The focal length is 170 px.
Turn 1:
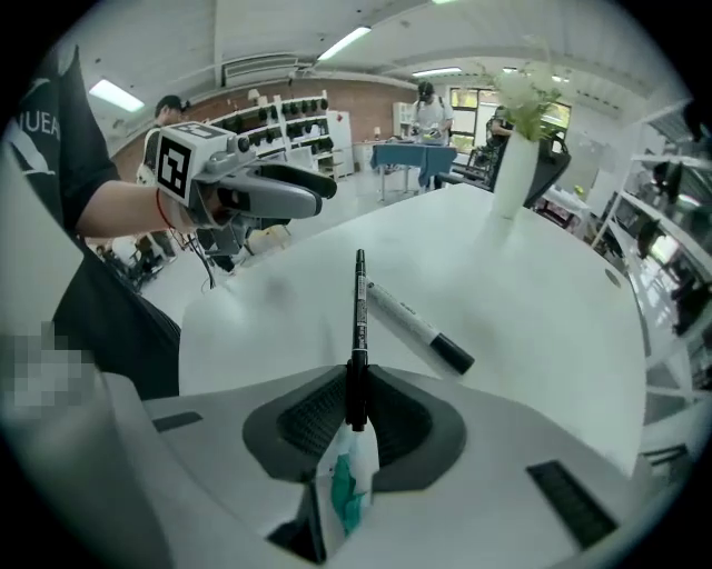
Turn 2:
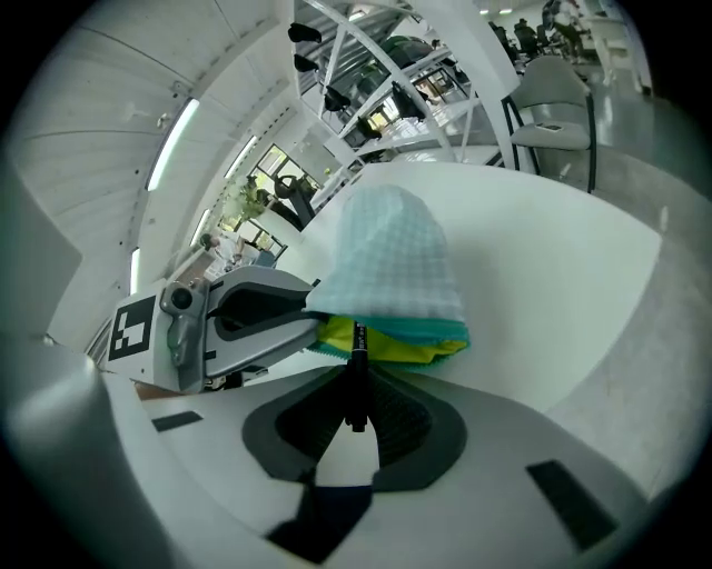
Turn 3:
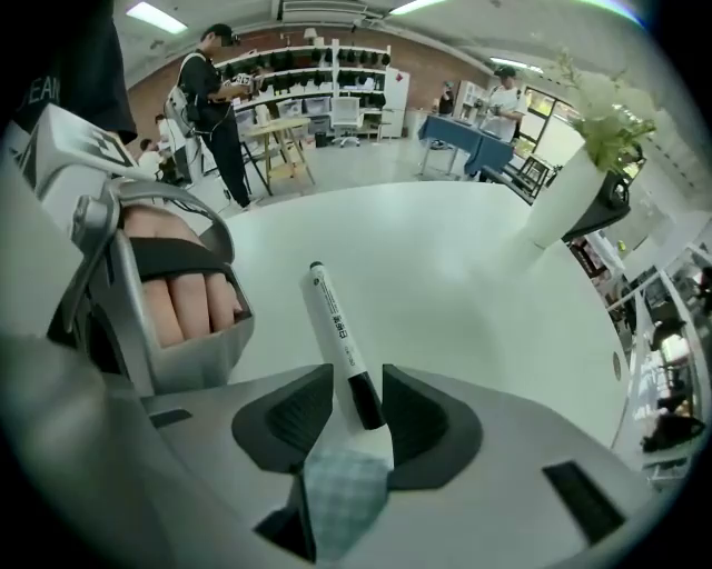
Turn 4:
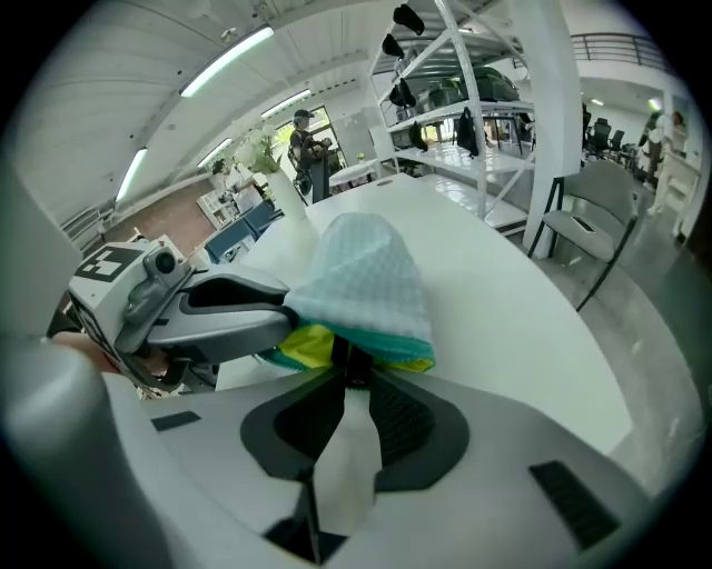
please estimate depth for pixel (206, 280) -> about 0.4 feet
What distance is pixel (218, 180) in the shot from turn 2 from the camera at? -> about 9.5 feet
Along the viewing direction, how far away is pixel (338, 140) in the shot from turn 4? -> about 12.9 feet
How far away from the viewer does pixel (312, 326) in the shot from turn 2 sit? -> about 0.4 feet
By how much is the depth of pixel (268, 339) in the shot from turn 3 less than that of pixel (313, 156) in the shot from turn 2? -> 13.0 feet
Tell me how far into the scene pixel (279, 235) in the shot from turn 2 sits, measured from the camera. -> about 1.8 feet
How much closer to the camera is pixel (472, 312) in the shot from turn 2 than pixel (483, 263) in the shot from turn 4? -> 0.2 feet
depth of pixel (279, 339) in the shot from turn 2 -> about 0.3 feet
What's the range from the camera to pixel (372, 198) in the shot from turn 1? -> about 8.1 feet
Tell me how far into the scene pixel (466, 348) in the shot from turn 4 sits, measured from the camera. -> about 0.4 feet
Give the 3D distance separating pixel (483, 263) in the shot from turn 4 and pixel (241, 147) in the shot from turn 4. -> about 1.9 feet
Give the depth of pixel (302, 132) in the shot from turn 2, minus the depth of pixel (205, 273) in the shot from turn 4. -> 11.3 feet
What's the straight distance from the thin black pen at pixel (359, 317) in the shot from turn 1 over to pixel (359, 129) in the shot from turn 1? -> about 16.4 feet
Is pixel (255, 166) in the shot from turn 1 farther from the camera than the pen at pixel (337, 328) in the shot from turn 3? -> yes
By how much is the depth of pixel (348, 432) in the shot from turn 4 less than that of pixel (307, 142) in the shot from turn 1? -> 8.8 feet
